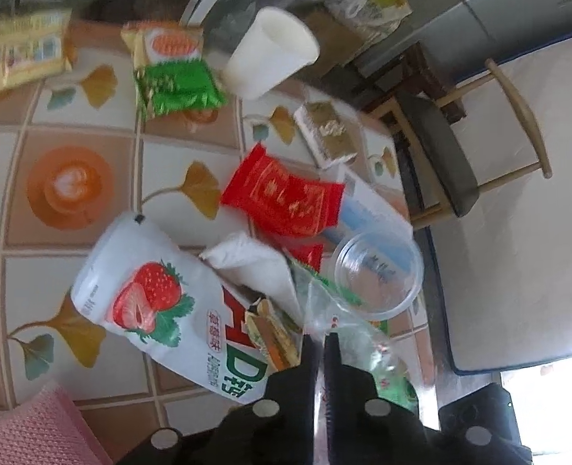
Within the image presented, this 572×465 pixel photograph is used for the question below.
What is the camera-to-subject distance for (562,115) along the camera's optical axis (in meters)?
0.977

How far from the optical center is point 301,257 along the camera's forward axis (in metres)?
0.279

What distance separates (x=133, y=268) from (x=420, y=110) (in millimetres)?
963

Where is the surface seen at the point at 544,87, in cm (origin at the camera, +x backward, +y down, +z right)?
(-105.0, -74.1, 118.6)

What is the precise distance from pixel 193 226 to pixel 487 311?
1347 mm

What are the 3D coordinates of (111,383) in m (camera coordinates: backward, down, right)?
(-0.162, 0.088, -0.110)

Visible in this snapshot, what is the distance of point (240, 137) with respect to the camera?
303mm

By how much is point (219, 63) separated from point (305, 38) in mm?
91

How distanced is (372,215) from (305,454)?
294mm

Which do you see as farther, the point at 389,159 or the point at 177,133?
the point at 389,159

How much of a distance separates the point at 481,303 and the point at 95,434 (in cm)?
143.1

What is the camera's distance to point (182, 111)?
0.892 ft

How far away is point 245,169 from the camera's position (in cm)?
26.4

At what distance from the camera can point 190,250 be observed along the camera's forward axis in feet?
0.761

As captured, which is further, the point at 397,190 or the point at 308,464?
the point at 397,190

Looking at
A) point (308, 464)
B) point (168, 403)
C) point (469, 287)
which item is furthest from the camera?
point (469, 287)

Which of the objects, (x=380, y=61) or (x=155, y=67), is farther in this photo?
(x=380, y=61)

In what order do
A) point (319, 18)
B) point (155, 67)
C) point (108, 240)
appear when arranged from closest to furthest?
point (108, 240) < point (155, 67) < point (319, 18)

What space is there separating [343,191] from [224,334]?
7.09 inches

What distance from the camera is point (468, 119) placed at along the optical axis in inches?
53.26

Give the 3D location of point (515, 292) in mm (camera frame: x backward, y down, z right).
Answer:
(-1077, 225, 946)

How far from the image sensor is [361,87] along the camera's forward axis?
1460mm

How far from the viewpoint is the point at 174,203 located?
0.778ft
